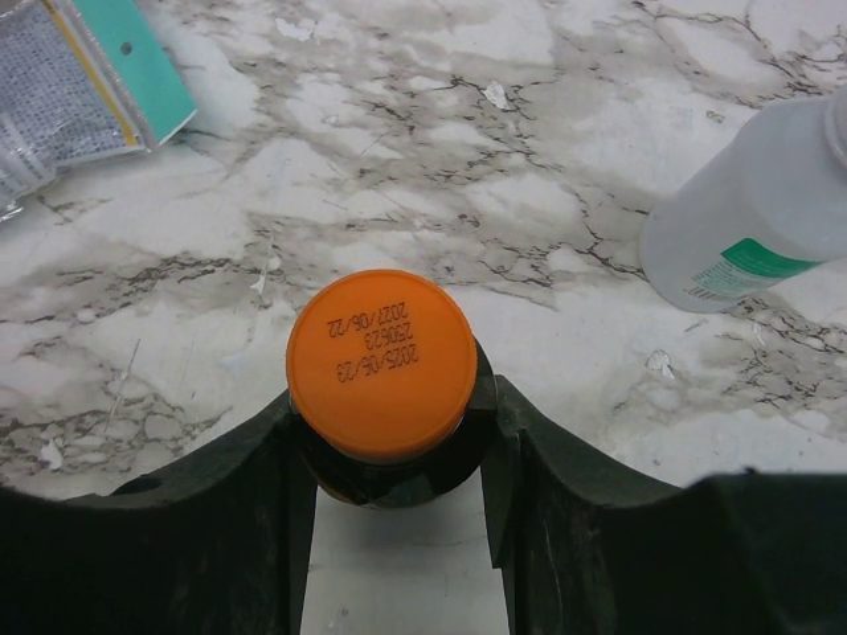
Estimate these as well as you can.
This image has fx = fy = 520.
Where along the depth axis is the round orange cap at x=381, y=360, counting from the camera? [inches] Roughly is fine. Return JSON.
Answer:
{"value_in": 3}
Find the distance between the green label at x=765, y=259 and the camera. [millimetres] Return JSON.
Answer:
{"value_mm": 144}
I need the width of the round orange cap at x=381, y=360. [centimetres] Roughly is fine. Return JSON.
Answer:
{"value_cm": 3}
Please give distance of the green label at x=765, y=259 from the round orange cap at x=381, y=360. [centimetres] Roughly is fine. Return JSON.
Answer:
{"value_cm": 12}
